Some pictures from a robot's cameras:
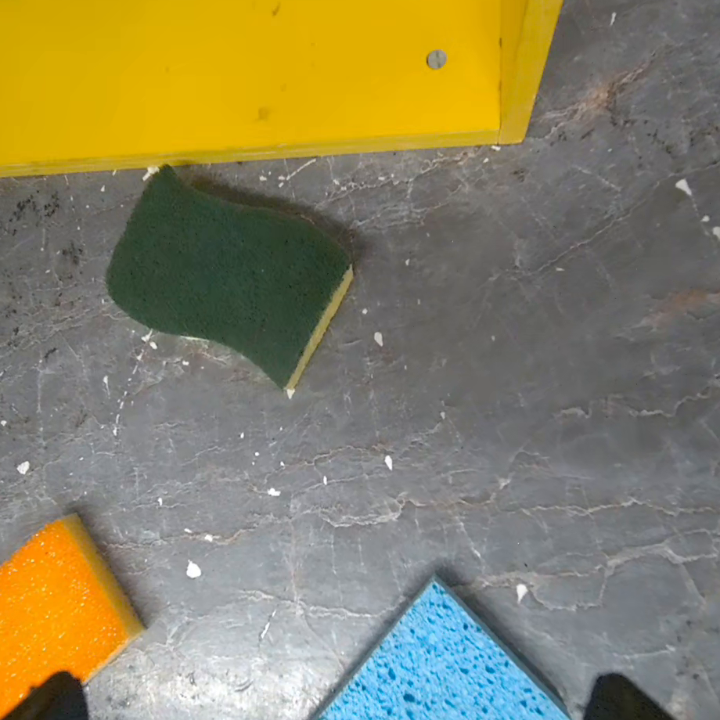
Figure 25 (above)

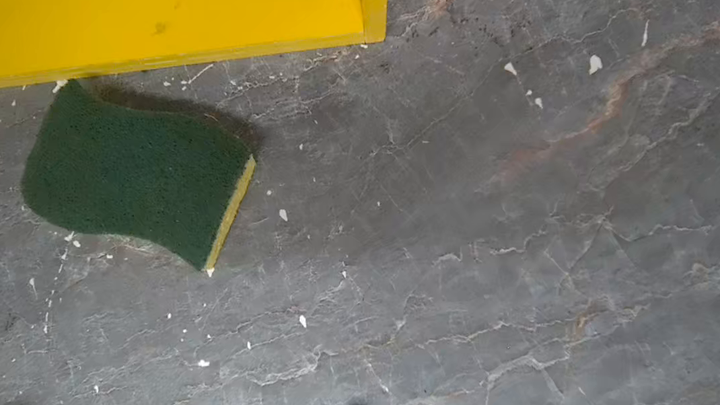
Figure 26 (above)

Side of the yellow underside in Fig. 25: left.
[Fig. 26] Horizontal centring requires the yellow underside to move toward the right.
